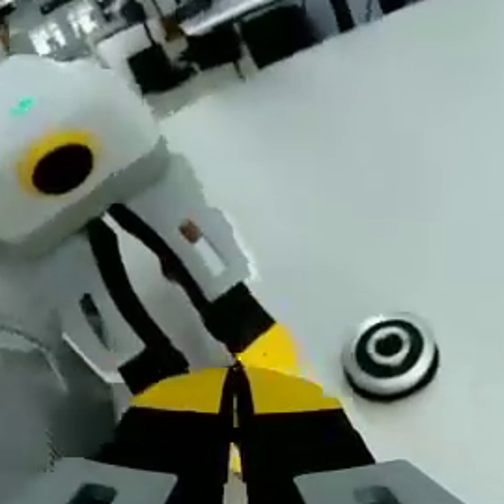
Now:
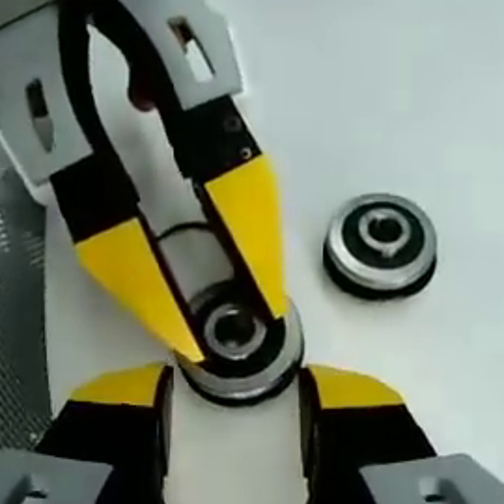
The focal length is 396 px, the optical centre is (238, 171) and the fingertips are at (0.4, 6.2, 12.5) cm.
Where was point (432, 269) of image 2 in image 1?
[435, 363]
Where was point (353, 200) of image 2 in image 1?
[360, 326]
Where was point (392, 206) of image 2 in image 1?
[393, 322]
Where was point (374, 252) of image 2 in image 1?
[383, 366]
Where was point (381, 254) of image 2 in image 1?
[390, 365]
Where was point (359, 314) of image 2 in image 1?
[381, 415]
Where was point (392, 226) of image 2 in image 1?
[395, 341]
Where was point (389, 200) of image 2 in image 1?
[390, 318]
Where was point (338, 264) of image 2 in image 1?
[357, 381]
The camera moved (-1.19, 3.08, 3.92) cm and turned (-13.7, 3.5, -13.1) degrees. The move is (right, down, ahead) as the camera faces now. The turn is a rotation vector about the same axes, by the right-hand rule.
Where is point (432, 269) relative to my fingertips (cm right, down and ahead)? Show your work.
Same point in image 1: (435, 363)
Lens distortion: too large to triangulate
Depth by eye ≈ 13.2 cm
Right of the camera ≈ 7.2 cm
Down from the camera ≈ 3.7 cm
From the fingertips = (right, down, depth) - fingertips = (7.2, 3.7, 13.2) - (0.4, 6.2, 12.5) = (6.8, -2.5, 0.7) cm
Would the fingertips close on that exact spot? no
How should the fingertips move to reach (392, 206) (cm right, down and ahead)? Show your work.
Same point in image 1: (393, 322)
Lens distortion: noticeable, but triangulation still works here
With the camera's turn undone = (393, 322) rotated by (13.7, -3.5, 13.1) degrees = (332, 245)
Disparity in x = 332 - 392 = -60 px
Pixels from centre = 332 - 238 = 94 px
Depth = (focal length · move right - pixels from centre · move ahead) / disparity = (396 · (-1.19) - 94 · 3.92) / (-60) = (-471.24 - 368.48) / (-60) = -839.72 / (-60) = 14.0 cm
Right of the camera ≈ 5.8 cm
Down from the camera ≈ 1.3 cm
From the fingertips = (right, down, depth) - fingertips = (5.8, 1.3, 14.0) - (0.4, 6.2, 12.5) = (5.4, -4.9, 1.5) cm
Would the fingertips close on that exact spot? no
